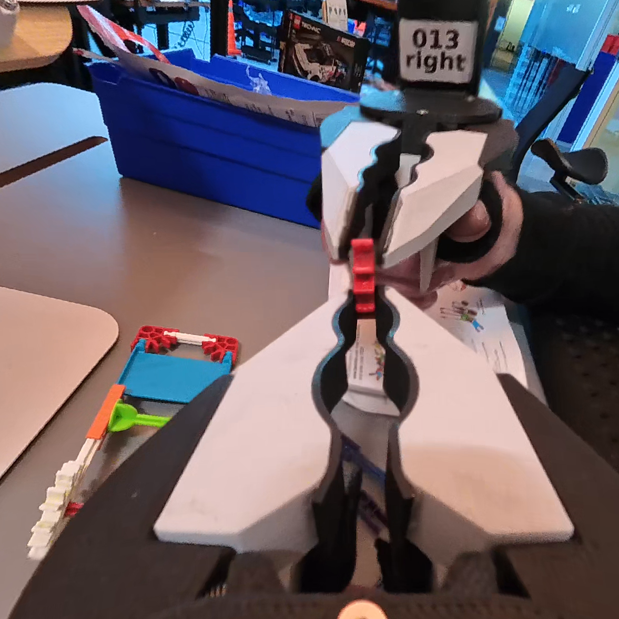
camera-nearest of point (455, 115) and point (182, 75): Point (455, 115)
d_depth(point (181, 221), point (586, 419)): 17.3 cm
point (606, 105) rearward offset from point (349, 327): 344.7 cm
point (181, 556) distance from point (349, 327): 7.8 cm
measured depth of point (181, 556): 6.1 cm
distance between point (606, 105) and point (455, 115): 459.4 cm
